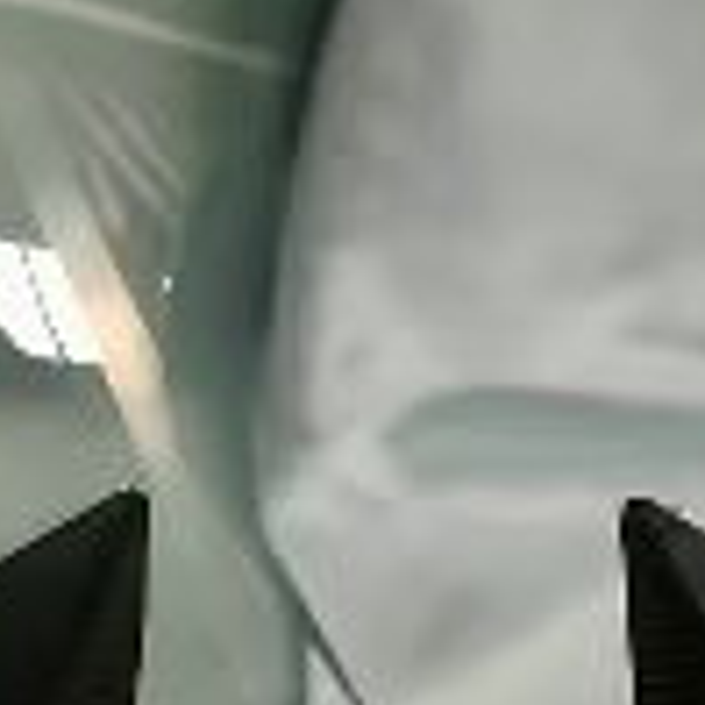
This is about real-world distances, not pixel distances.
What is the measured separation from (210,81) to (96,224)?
1.7 cm

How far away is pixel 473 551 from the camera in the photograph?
249 mm

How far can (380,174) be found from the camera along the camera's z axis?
0.182 m

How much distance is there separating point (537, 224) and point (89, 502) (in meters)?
0.062

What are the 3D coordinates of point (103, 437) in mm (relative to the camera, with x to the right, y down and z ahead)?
(-26, 9, 183)

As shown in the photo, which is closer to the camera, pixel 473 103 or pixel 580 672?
pixel 473 103

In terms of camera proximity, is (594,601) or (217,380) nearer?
(217,380)

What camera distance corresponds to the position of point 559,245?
0.210 meters

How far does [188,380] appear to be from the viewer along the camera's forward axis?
0.609ft

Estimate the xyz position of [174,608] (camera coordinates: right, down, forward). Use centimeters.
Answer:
(-2.2, 3.2, 21.3)

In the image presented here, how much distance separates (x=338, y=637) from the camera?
0.243 meters

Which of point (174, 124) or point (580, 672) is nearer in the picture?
point (174, 124)

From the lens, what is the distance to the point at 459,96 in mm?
181

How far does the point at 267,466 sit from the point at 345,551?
28mm

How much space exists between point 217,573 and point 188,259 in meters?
0.055

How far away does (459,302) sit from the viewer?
205 millimetres

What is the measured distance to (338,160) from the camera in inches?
6.93

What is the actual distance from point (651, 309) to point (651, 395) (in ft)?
0.065

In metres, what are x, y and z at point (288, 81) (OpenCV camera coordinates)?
(-0.006, -0.026, 0.164)

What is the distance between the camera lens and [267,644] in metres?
0.232

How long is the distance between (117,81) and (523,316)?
0.079m
